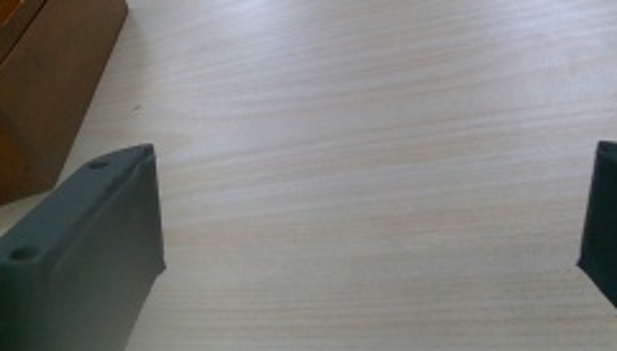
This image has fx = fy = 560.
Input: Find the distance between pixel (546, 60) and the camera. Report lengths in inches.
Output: 8.1 in.
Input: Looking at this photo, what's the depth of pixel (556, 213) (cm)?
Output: 15.6 cm.
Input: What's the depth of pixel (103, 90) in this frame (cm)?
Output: 30.6 cm.
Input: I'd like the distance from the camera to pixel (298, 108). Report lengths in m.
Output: 0.233 m.
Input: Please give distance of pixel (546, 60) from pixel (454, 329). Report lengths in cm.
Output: 11.7 cm.
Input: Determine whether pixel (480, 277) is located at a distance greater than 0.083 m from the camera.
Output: Yes.
